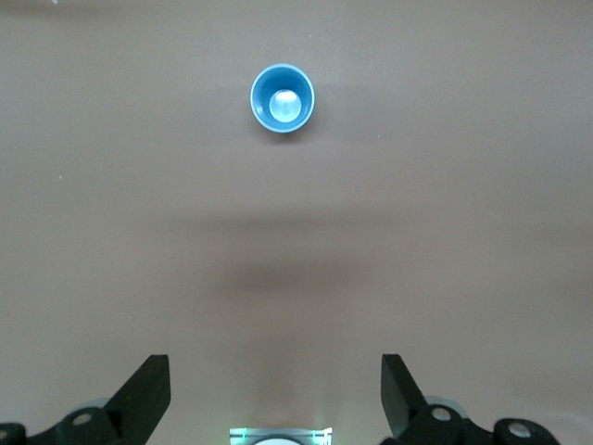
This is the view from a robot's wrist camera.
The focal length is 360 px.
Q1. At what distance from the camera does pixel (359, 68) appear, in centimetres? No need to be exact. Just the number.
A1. 52

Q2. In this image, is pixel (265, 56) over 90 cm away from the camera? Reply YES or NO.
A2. NO.

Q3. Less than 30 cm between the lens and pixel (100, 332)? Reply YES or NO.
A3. NO.

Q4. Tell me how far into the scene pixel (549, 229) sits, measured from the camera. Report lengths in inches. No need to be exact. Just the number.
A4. 23

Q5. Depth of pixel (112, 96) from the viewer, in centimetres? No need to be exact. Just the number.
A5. 53

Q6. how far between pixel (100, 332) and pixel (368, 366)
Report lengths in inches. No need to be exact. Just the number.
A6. 19

